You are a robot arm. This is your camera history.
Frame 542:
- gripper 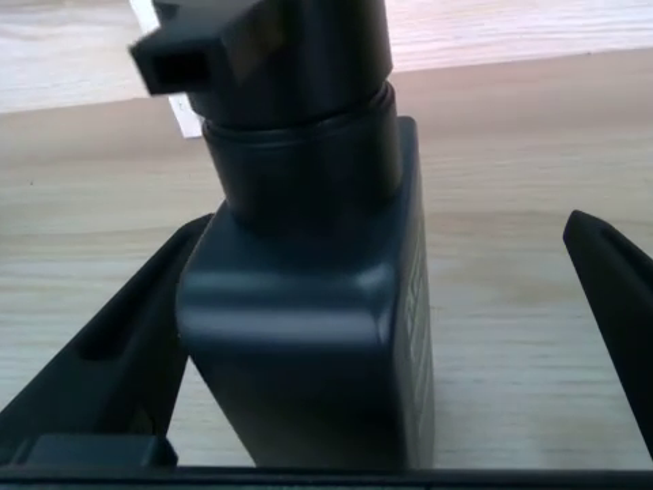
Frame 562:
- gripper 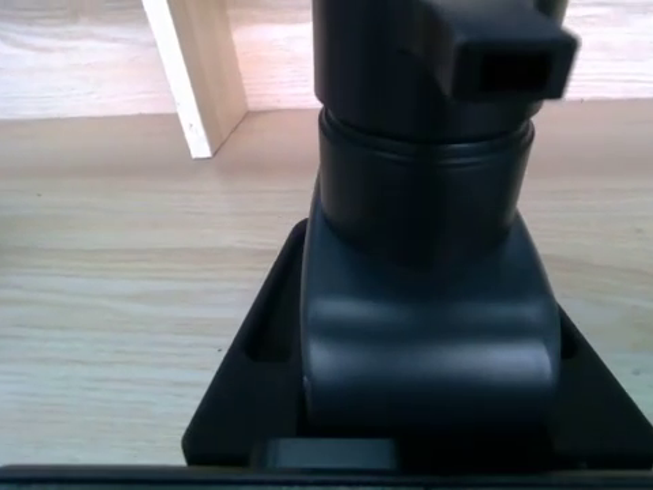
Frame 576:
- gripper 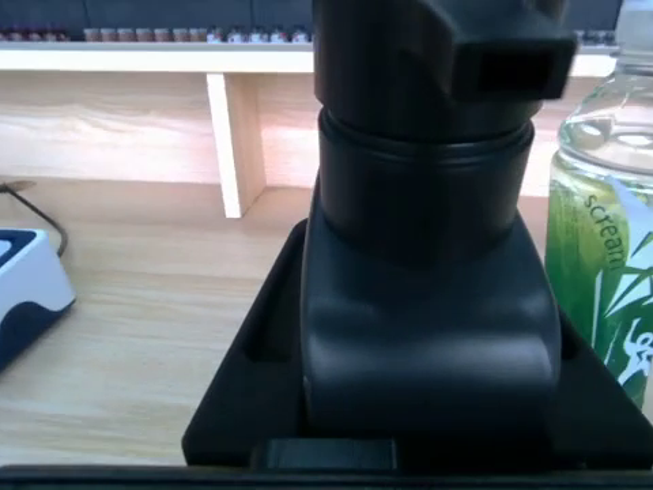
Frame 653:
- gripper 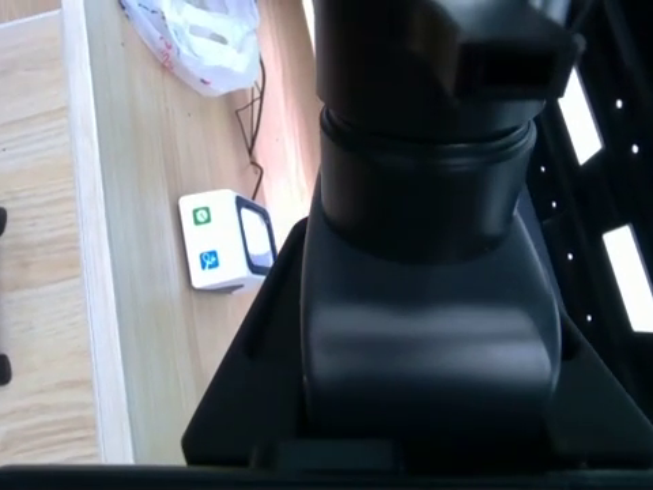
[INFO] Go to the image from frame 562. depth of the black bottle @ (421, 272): 7.0 cm
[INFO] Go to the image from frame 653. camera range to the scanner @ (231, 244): 45.8 cm
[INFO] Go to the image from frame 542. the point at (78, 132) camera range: 43.6 cm
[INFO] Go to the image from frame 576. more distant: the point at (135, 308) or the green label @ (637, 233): the point at (135, 308)
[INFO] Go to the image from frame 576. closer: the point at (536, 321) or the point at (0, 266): the point at (536, 321)
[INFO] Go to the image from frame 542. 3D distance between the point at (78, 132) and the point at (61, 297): 24.3 cm
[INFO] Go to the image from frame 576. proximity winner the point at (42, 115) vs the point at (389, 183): the point at (389, 183)
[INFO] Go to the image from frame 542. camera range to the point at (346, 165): 6.8 cm
